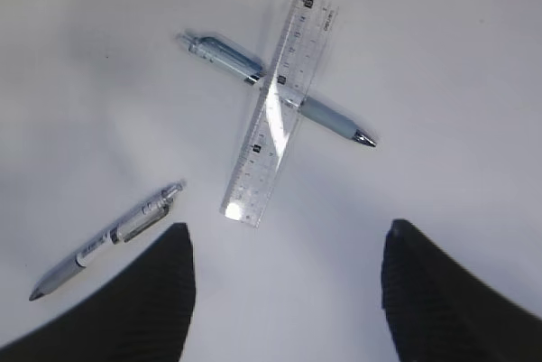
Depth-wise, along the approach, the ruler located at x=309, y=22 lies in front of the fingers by eight inches.
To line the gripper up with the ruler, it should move one inch to the right and one inch up.
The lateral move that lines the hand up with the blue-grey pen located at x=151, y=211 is four inches to the left.
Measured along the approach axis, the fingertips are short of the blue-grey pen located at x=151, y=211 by seven inches.
